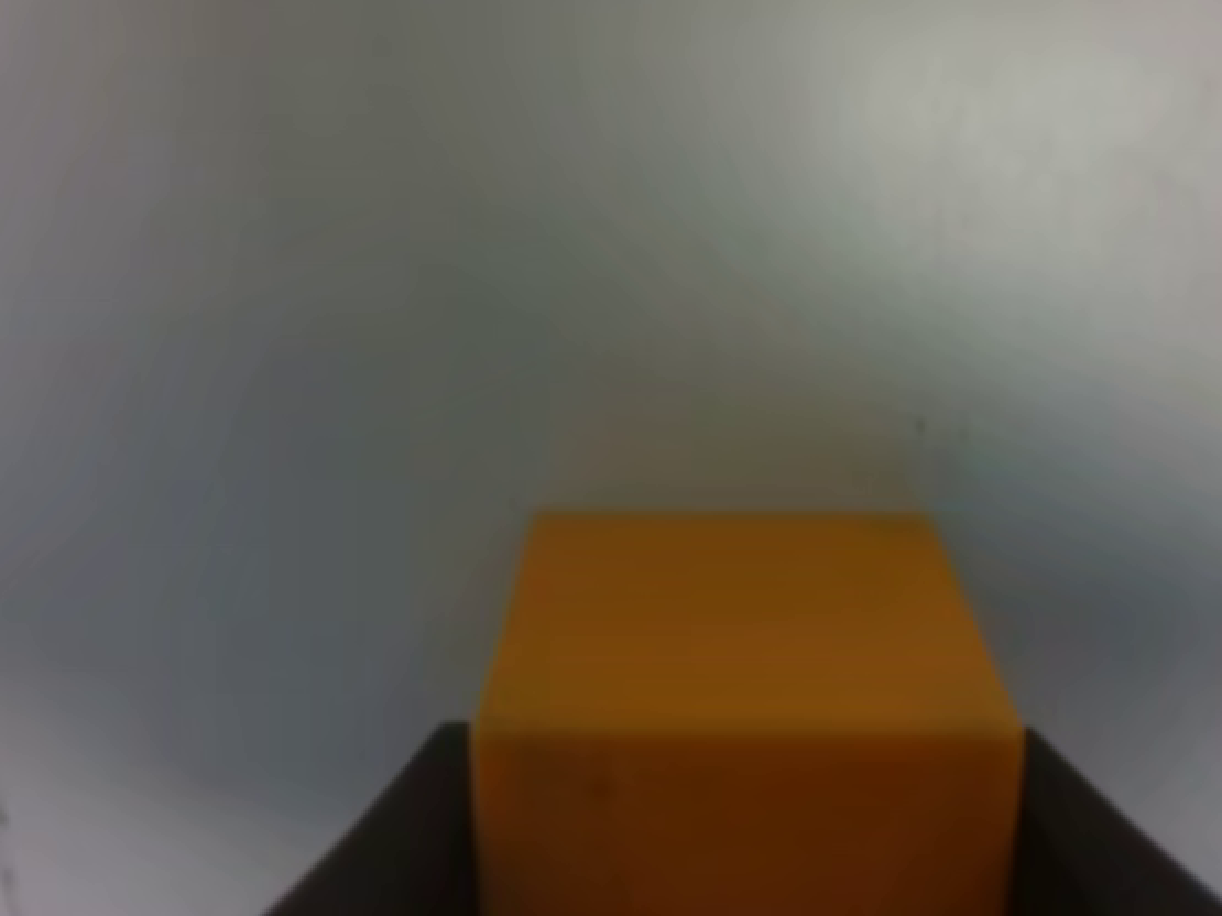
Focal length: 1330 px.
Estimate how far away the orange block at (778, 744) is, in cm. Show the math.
Real size ~ 4.2 cm
Edge pixels: (474, 744), (1022, 744)
Apparent size = 1022 - 474 = 548 px
Distance from the camera = focal length * real size / apparent size = 1330 * 4.2 / 548 = 10.2 cm
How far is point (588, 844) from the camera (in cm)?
10.3
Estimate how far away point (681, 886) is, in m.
0.104
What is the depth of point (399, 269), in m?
0.133
